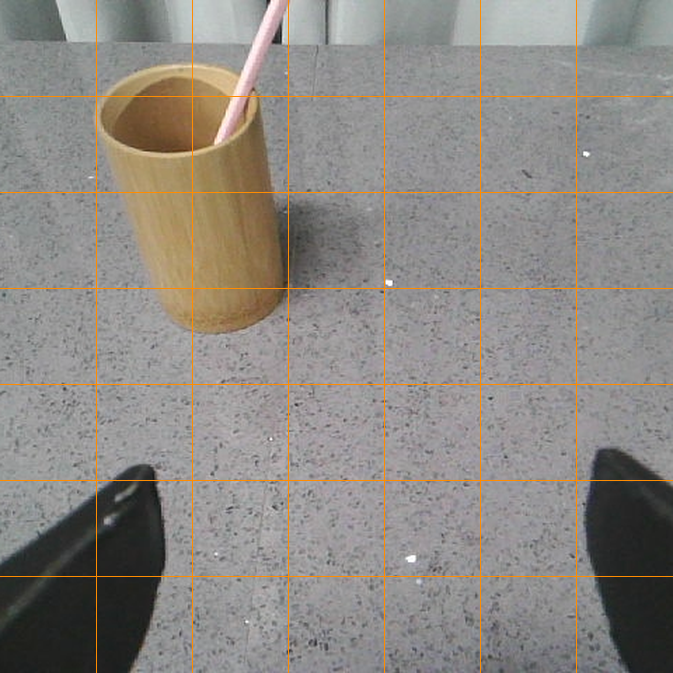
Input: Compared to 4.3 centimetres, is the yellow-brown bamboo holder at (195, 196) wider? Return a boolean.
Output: true
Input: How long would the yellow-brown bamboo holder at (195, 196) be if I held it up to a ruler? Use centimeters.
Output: My estimate is 14.4 centimetres.
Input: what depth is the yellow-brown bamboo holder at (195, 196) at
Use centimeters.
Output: I'd say 32.6 centimetres.
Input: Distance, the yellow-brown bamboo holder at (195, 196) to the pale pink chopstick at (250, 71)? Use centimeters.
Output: They're about 6.7 centimetres apart.
